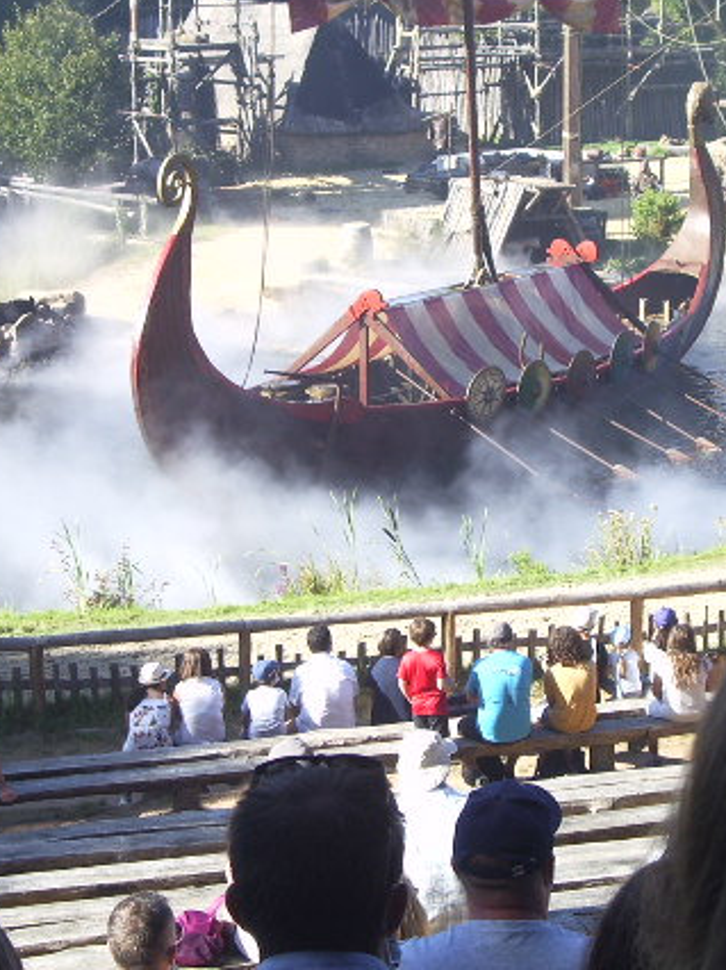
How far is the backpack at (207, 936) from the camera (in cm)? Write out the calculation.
Edges: (219, 895), (219, 966)
Real span ≈ 21.1 cm
Apparent span = 966 − 895 = 71 px
Focal length ≈ 1770 px
Distance = focal length × real span ÷ apparent span = 1770 × 21.1 ÷ 71 = 526.0 cm
